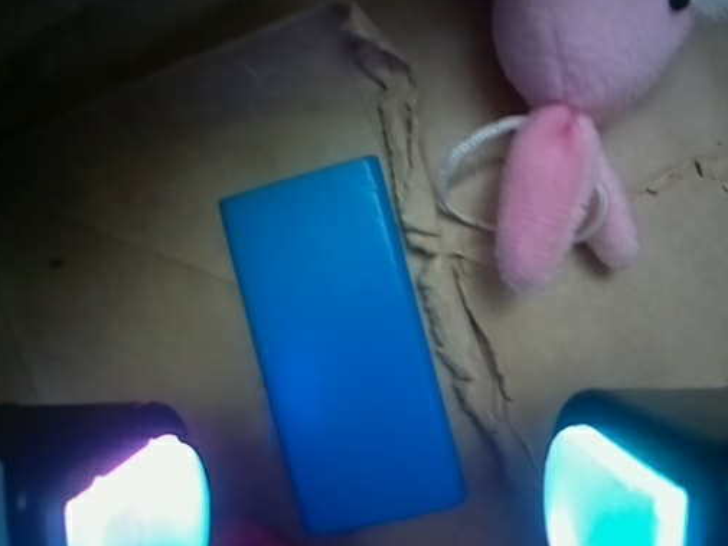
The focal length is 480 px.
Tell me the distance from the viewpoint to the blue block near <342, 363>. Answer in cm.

Roughly 10.5 centimeters.

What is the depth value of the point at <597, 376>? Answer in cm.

I'd estimate 11.6 centimeters.

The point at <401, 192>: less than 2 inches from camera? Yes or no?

No

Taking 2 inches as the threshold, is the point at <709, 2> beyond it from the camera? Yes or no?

Yes

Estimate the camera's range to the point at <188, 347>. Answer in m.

Depth: 0.120 meters.

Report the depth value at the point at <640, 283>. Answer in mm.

I'd estimate 117 millimeters.

